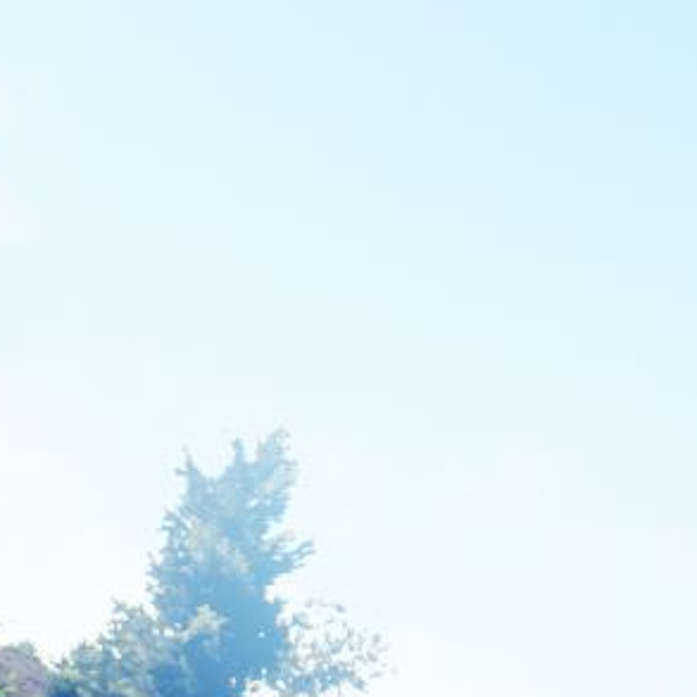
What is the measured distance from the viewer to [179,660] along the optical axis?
20025mm

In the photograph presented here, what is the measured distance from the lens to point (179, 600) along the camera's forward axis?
2078 centimetres

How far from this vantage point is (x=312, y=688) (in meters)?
61.1

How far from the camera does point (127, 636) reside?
1991cm

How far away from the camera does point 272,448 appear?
2273 cm

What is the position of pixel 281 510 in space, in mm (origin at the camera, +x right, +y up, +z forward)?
(-1970, -4980, 22360)

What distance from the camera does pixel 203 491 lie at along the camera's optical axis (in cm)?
2278

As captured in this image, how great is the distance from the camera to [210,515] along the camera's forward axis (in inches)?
883

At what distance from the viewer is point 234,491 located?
21662 millimetres

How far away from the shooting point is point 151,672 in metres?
19.4
